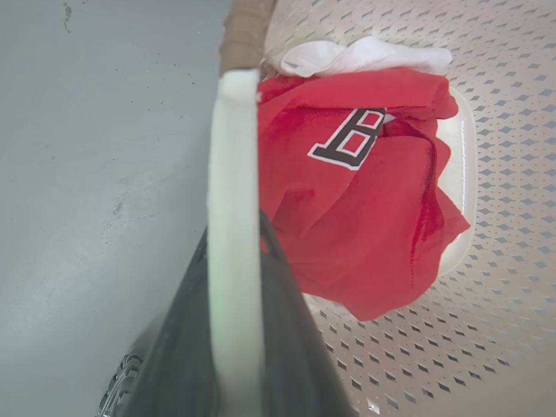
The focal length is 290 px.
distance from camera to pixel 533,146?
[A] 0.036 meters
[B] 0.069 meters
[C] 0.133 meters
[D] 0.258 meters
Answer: [D] 0.258 meters
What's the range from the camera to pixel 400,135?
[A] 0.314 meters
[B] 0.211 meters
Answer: [B] 0.211 meters
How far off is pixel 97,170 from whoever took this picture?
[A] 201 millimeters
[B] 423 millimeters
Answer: [A] 201 millimeters
